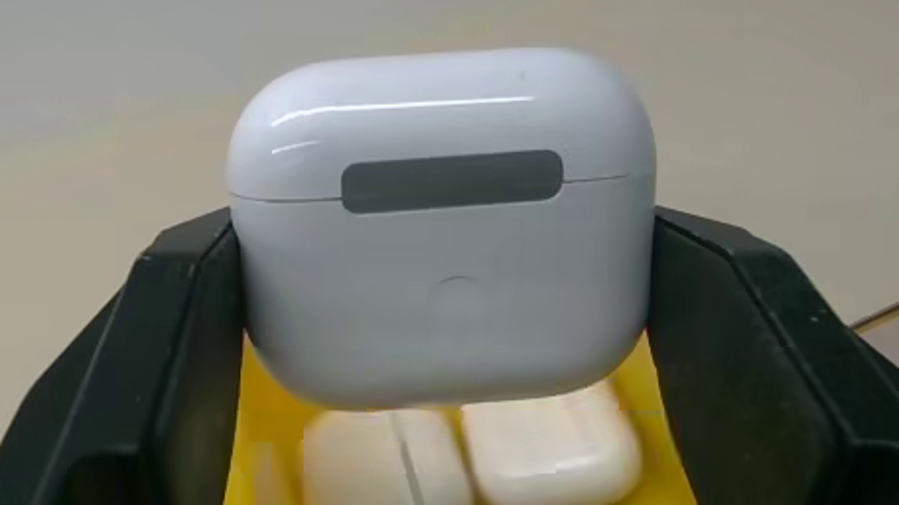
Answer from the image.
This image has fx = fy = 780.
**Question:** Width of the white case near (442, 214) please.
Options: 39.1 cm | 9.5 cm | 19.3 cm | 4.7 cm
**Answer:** 4.7 cm

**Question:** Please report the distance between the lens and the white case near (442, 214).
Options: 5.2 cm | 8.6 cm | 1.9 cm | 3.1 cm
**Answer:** 8.6 cm

